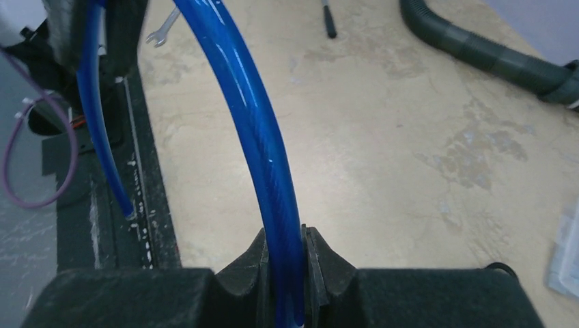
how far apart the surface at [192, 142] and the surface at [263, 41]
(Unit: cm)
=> I'd say 24.6 cm.
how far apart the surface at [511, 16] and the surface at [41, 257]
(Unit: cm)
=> I'd say 88.3 cm.
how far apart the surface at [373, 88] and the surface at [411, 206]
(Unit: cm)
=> I'd say 21.6 cm.
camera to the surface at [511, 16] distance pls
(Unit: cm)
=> I'd say 58.1 cm.
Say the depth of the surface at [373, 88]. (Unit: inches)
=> Depth: 20.1 in.
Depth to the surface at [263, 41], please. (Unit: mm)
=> Estimated at 563 mm.
